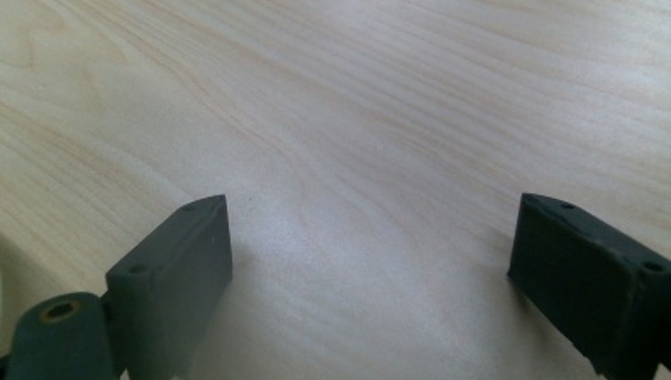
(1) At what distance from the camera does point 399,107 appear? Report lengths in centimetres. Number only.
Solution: 13.1
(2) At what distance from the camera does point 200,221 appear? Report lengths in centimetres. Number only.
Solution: 7.4
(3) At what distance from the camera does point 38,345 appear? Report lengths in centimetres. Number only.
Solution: 4.9
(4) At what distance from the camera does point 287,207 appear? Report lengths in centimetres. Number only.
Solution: 11.2
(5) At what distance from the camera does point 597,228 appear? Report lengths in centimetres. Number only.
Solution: 7.0
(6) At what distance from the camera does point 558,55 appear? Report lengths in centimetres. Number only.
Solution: 14.3
